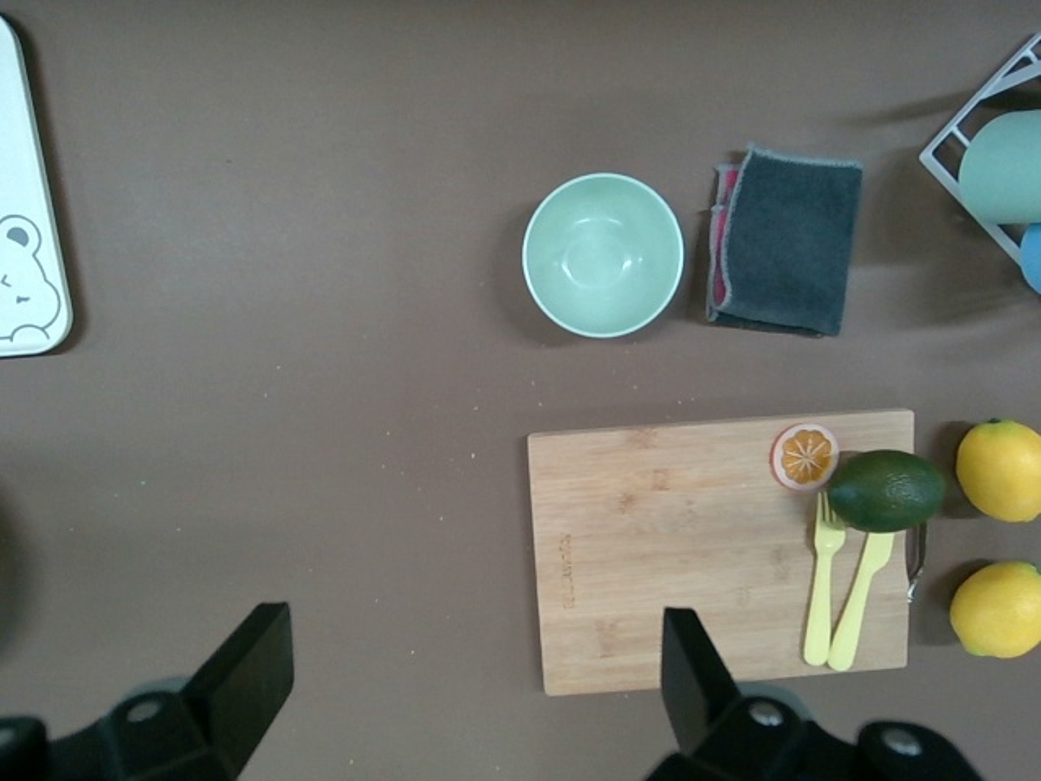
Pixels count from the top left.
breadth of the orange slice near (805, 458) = 5.9 cm
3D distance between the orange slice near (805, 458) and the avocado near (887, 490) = 6.9 cm
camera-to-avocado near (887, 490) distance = 47.8 cm
